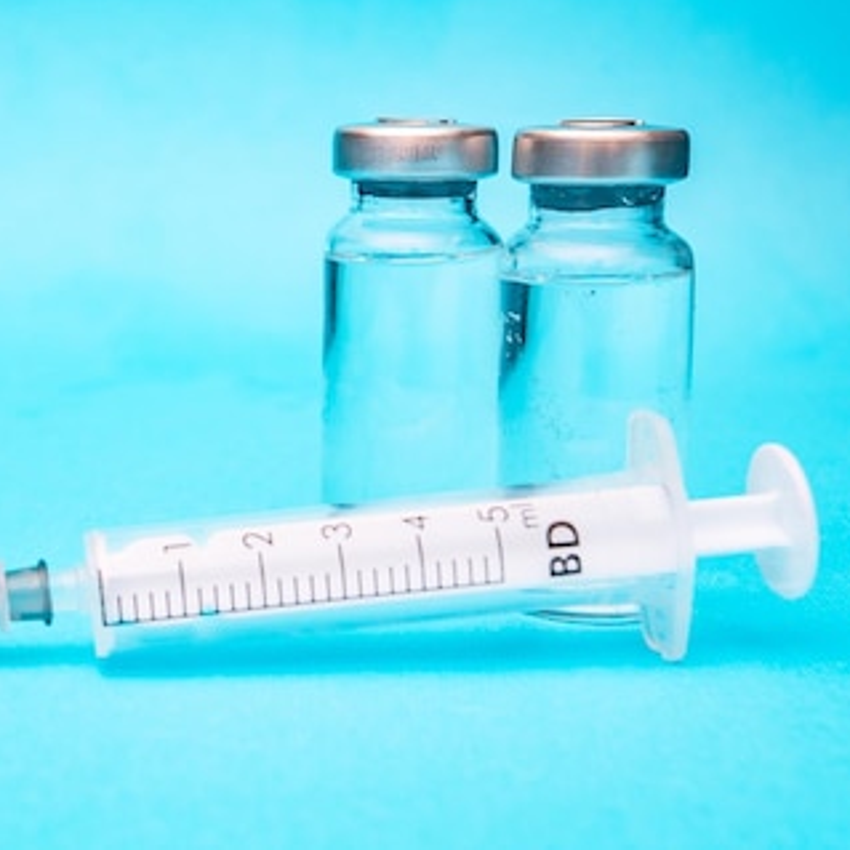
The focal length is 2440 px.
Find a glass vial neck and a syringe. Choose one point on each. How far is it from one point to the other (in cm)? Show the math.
Glass vial neck: pixel (598, 203), depth ≈ 27.2 cm
Syringe: pixel (275, 574), depth ≈ 25.8 cm
Offset across the image ≈ 5.4 cm
Depth offset = 27.2 − 25.8 = 1.4 cm
Distance = √(offset across the image² + depth offset²) = √(5.4² + 1.4²) = 5.6 cm
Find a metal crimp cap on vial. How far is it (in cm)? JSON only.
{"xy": [600, 153], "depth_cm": 26.3}
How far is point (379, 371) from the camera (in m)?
0.300
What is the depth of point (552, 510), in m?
0.261
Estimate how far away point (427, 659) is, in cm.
26.3
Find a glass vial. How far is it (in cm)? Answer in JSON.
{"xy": [411, 315], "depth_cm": 29.7}
